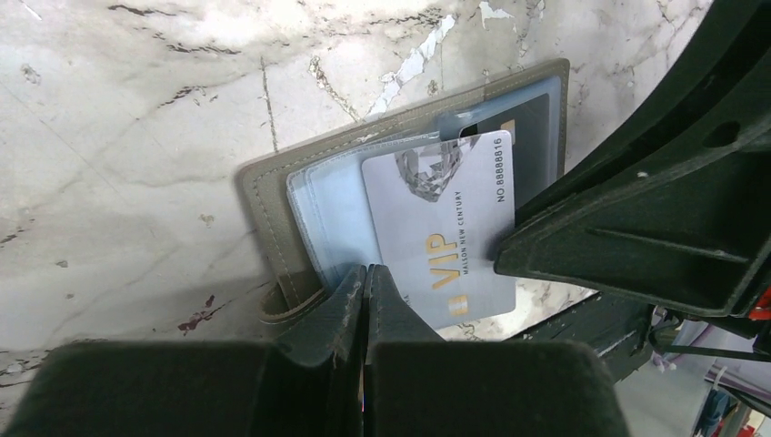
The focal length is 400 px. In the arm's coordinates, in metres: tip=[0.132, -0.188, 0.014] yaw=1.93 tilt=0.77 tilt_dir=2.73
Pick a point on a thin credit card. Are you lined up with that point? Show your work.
Thin credit card: at (440, 186)
Going straight down, the gripper lands at: (357, 263)
Offset right in the image ≈ 0.023 m
Offset up in the image ≈ 0.033 m
Image right, in the arm's axes = (cos(yaw), sin(yaw)) = (cos(1.93), sin(1.93)) = (-0.352, 0.936)
Image up, in the arm's axes = (-sin(yaw), cos(yaw)) = (-0.936, -0.352)
Move = offset right * image right + offset up * image up = 0.023 * (-0.352, 0.936) + 0.033 * (-0.936, -0.352) = (-0.039, 0.010) m
Goal = tip + move = (0.132, -0.188) + (-0.039, 0.010) = (0.093, -0.178) m
Length of the move = sqrt((-0.039)^2 + 0.010^2) = 0.040 m
Lined up (within 0.02 m)? 0.040 >= 0.02, so no
